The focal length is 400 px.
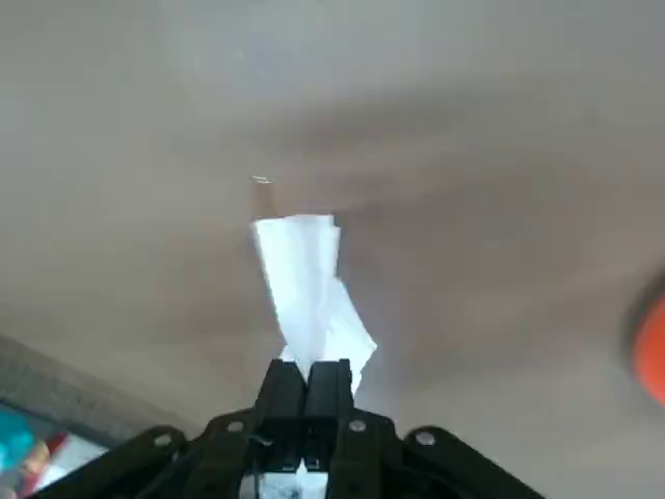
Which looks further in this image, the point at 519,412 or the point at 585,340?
the point at 519,412

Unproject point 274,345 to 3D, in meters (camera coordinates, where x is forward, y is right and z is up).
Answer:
(0.376, -0.057, -0.086)

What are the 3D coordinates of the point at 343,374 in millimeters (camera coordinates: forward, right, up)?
(133, 3, -40)

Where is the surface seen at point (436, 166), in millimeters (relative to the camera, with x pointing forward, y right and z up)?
(302, 76, 66)

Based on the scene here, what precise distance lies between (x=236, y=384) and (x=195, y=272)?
127 mm

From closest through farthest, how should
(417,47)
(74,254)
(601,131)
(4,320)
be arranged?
(417,47), (601,131), (74,254), (4,320)

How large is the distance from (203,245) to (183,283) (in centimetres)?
4.2

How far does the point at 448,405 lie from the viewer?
1.331ft

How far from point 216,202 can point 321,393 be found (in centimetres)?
23.0

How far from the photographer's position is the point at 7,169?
0.307 metres

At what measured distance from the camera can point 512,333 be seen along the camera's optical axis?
36.6 cm

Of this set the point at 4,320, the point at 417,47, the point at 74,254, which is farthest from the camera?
the point at 4,320

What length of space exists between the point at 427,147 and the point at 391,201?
1.91 inches

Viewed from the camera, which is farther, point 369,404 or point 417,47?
point 369,404

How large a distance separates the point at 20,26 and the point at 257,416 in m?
0.314

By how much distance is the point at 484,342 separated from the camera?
37.1 cm

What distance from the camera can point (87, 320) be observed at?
0.367m

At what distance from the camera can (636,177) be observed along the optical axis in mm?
304

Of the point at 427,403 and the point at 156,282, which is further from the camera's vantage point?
the point at 427,403

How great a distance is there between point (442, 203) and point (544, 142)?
0.085 meters

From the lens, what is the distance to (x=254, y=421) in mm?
104

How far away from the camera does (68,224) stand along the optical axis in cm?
32.6

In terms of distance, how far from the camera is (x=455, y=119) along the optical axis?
0.288m
